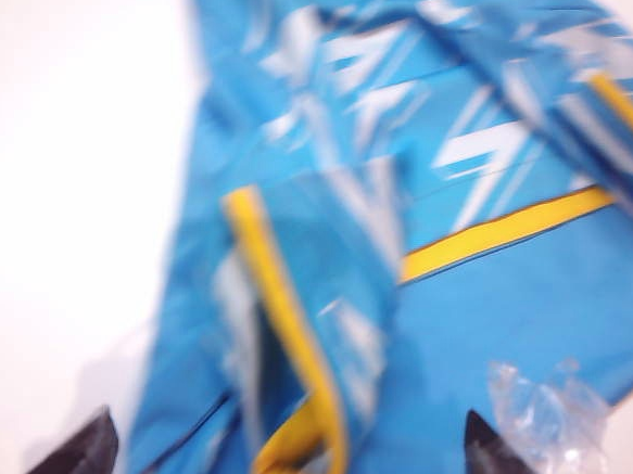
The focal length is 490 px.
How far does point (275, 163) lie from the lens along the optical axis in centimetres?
26.6

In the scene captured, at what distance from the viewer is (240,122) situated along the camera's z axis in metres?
0.276

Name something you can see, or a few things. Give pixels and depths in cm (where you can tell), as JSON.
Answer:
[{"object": "soccer jersey", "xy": [501, 295], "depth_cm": 28.3}, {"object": "yellow cuff", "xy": [283, 329]}]

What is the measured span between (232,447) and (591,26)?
15.60 inches

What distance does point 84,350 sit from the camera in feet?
0.729

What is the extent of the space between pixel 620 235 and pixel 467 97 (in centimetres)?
13.6

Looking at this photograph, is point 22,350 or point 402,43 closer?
point 22,350

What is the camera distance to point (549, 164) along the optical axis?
12.71 inches

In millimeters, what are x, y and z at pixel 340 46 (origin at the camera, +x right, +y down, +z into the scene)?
(15, -122, 313)

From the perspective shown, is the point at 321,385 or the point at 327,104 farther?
the point at 327,104

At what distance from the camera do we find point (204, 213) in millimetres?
250

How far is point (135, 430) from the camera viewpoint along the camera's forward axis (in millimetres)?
217

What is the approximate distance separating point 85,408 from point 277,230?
0.111 m

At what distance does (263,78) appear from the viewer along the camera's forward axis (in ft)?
0.953

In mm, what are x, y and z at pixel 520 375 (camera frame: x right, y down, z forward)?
(113, 77, 270)

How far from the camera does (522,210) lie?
306mm

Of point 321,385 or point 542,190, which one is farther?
point 542,190

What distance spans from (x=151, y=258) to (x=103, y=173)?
0.050 meters
